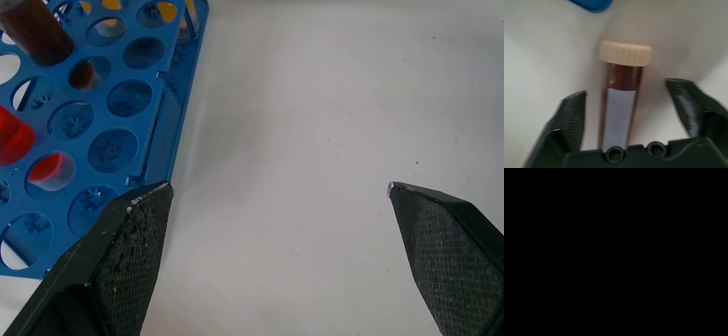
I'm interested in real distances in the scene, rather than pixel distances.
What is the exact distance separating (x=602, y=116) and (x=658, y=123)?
0.04 meters

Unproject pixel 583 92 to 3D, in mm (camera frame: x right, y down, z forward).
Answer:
(-24, 7, 107)

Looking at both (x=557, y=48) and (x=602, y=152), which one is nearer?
(x=602, y=152)

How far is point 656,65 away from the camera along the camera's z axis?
0.333 feet

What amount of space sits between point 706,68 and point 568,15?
110 mm

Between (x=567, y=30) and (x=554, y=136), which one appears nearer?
(x=554, y=136)

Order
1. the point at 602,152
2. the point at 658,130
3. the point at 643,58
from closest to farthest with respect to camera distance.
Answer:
the point at 602,152
the point at 643,58
the point at 658,130

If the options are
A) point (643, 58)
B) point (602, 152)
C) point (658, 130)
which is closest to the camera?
point (602, 152)

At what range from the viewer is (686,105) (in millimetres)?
76

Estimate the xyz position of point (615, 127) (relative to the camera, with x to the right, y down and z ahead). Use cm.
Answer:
(0.1, 3.1, 10.0)

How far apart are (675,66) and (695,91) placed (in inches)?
1.17

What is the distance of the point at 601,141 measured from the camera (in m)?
0.11

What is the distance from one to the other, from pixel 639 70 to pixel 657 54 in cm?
2.2

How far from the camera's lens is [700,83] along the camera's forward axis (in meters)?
0.10

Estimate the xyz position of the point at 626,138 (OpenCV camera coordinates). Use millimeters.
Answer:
(9, 41, 104)

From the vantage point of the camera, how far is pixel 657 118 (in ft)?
0.35

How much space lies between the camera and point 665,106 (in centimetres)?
10.5

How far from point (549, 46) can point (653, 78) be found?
0.09 metres

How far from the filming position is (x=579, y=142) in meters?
0.08

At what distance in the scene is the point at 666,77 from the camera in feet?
0.33

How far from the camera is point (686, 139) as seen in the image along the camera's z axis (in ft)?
0.19
